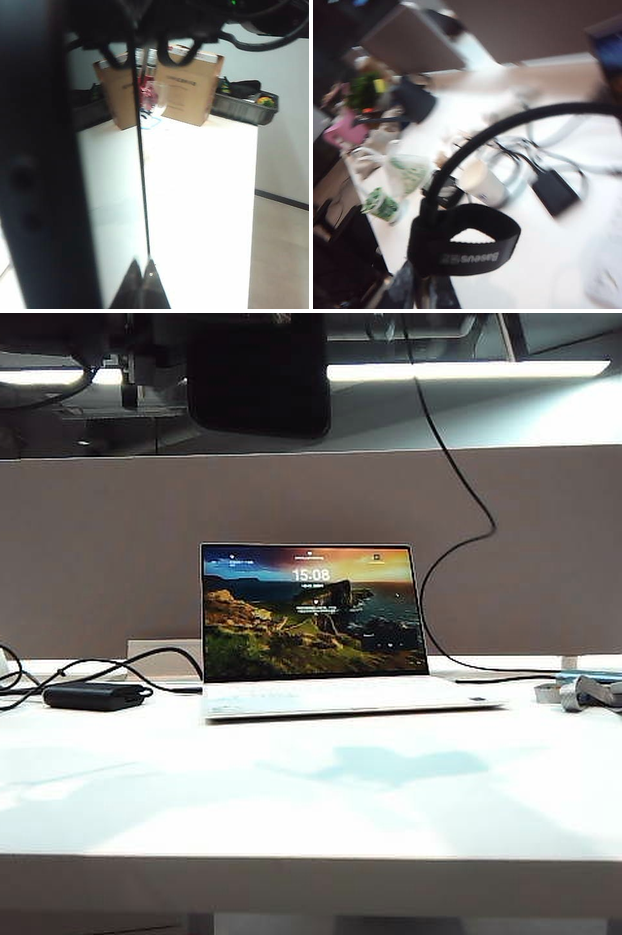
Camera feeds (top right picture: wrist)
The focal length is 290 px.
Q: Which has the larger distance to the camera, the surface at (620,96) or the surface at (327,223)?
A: That would be the surface at (327,223).
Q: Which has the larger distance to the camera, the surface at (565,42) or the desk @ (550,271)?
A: That would be the surface at (565,42).
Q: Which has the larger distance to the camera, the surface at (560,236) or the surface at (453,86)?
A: That would be the surface at (453,86).
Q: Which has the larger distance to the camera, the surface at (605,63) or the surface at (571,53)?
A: That would be the surface at (571,53).
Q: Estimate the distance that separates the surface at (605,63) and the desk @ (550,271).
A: Roughly 31.3 cm in a straight line.
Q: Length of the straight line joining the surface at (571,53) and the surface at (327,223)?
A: Roughly 191.1 cm in a straight line.
